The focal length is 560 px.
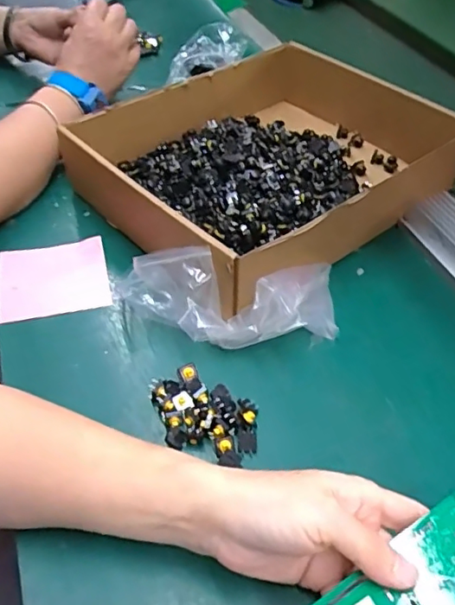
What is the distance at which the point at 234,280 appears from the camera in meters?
0.383

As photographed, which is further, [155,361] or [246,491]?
[155,361]

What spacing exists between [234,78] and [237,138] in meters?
0.110

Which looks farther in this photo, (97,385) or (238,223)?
(238,223)

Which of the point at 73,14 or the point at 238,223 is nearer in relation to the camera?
the point at 238,223

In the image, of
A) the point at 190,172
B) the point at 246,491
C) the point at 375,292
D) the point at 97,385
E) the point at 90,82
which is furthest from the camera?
the point at 90,82

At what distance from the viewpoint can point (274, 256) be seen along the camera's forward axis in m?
0.393

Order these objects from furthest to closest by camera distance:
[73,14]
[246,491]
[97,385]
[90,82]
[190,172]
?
[73,14] > [90,82] > [190,172] > [97,385] > [246,491]

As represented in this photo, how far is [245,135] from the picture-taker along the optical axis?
1.702 ft

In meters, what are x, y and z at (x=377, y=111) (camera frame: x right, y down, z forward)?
(0.164, -0.209, 0.604)

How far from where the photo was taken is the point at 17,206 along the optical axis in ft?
1.672

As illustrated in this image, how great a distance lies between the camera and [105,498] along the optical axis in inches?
11.16

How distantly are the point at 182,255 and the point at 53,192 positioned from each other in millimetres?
211

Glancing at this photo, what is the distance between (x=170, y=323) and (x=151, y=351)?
2.5cm

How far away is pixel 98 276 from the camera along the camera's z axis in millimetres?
450

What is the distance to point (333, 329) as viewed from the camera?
1.357 feet

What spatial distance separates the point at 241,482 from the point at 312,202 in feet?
0.918

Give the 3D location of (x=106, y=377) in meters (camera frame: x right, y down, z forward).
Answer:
(-0.085, 0.052, 0.391)

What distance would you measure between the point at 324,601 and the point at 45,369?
0.784ft

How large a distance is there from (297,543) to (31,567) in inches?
5.83

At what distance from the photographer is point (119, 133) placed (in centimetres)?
54.2

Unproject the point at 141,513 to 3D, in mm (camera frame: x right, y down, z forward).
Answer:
(-44, 107, 282)

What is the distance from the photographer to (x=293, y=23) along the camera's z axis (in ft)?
3.018
